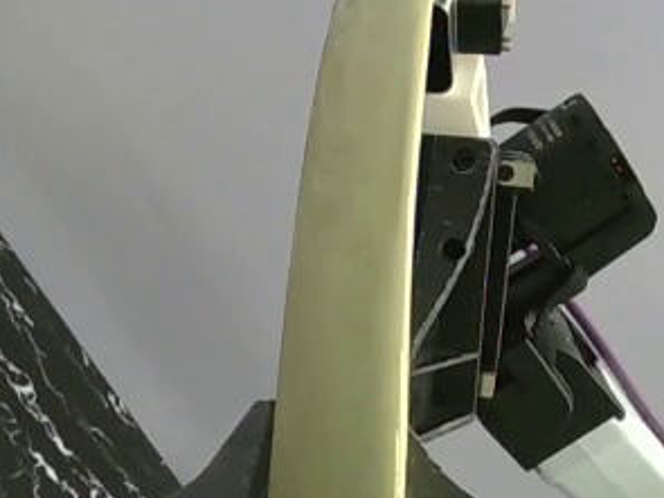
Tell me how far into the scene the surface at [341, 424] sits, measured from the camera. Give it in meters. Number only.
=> 0.10
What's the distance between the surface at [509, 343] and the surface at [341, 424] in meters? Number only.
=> 0.31
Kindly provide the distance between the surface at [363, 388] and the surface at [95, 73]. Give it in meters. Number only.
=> 0.78
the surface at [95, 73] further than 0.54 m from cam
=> Yes.
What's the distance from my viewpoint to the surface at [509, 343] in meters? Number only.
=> 0.40
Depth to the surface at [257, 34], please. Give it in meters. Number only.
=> 0.79
